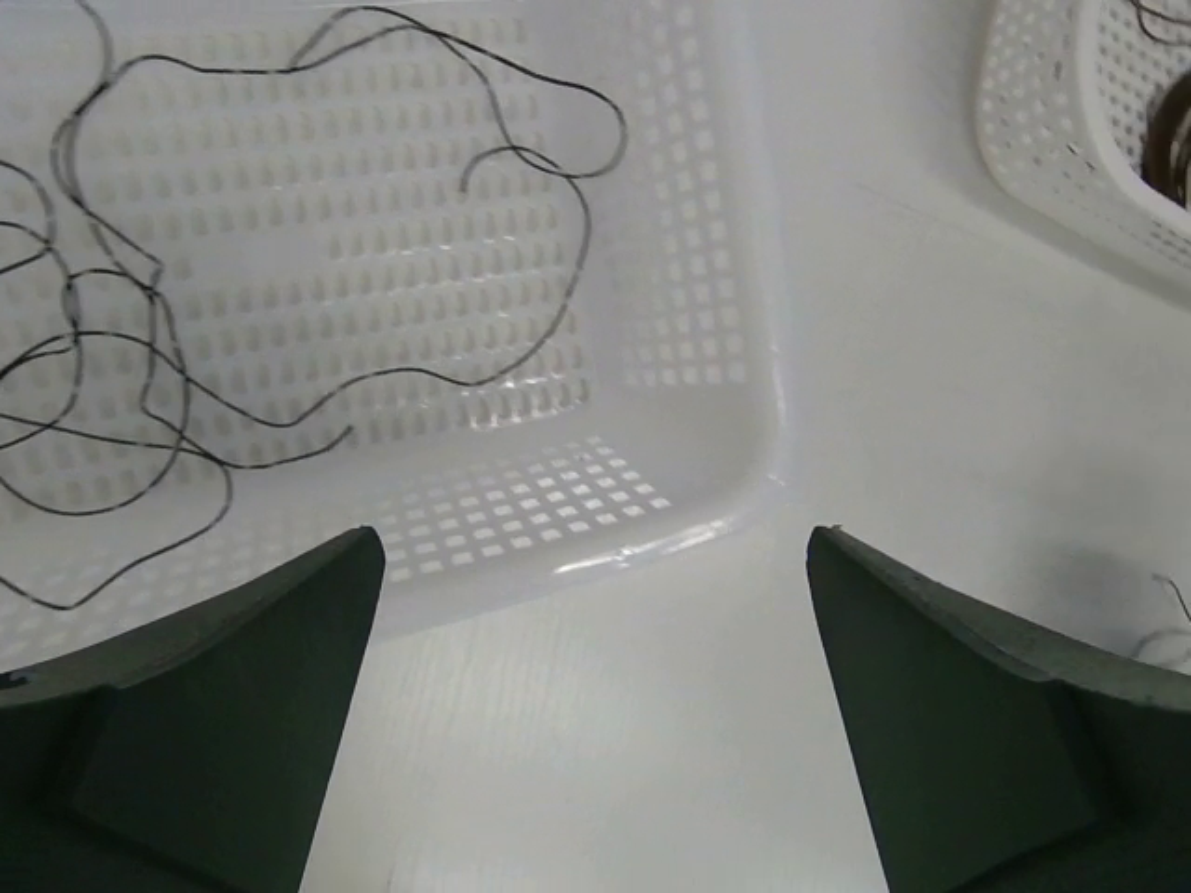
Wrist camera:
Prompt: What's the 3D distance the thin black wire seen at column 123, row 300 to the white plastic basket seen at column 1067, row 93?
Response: 15.9 in

